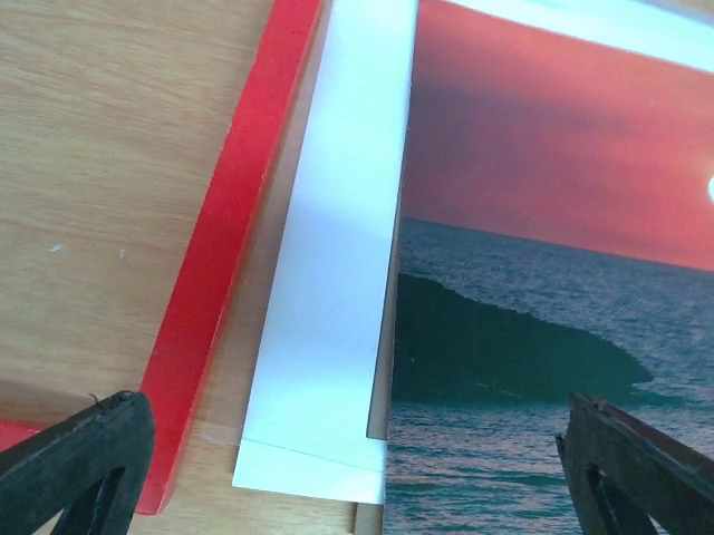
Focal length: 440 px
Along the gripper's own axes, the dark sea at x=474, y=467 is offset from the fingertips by 2.0 inches right, 3.6 inches down and 2.5 inches forward.
